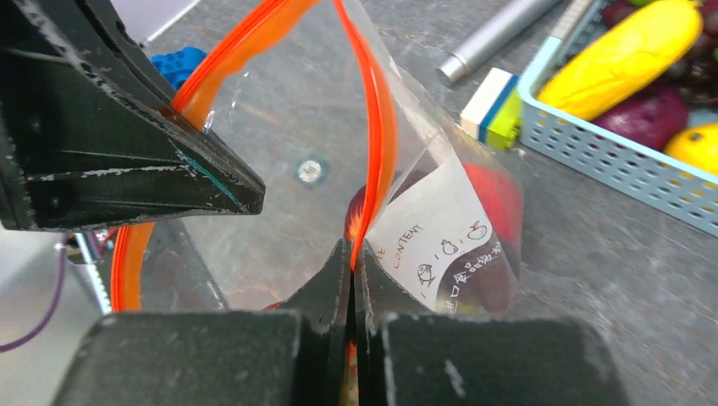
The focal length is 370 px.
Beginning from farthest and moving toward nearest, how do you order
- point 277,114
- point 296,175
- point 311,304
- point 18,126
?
1. point 277,114
2. point 296,175
3. point 18,126
4. point 311,304

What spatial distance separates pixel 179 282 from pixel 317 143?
0.222 metres

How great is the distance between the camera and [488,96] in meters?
0.356

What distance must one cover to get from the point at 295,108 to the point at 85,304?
0.343m

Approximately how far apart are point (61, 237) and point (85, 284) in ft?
0.281

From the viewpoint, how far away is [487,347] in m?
0.032

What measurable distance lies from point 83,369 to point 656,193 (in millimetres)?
372

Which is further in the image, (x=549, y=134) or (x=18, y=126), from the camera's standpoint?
(x=549, y=134)

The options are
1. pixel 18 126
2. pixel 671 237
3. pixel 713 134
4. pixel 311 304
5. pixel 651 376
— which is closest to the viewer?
pixel 311 304

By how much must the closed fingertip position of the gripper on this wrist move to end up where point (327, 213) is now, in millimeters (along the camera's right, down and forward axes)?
(-30, -7, 244)

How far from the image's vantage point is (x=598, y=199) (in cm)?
32.9

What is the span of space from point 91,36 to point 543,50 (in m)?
0.310

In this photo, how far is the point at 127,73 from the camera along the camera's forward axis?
11.9 centimetres

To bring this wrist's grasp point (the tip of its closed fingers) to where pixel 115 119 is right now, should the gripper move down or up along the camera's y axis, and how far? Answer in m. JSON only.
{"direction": "up", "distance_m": 0.045}

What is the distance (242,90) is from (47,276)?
0.342 m

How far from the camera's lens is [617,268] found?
308 millimetres

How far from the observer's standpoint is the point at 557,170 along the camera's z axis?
34.7cm

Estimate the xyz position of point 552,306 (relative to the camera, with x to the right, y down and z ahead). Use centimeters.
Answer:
(16.7, 8.8, 31.1)

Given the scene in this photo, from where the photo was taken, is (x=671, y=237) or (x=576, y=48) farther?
(x=576, y=48)

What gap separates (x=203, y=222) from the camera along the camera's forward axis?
1.409 feet

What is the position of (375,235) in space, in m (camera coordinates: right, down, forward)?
(0.007, 0.012, 0.138)

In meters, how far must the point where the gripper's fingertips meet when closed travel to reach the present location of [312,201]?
0.258

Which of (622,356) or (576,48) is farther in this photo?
(576,48)

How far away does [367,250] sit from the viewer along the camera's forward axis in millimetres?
125

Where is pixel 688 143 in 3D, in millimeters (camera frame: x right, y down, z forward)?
(237, -44, 260)

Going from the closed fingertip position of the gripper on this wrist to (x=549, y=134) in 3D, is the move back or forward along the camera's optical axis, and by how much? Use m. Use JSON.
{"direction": "forward", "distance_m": 0.168}

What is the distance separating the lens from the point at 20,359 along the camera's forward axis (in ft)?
1.405
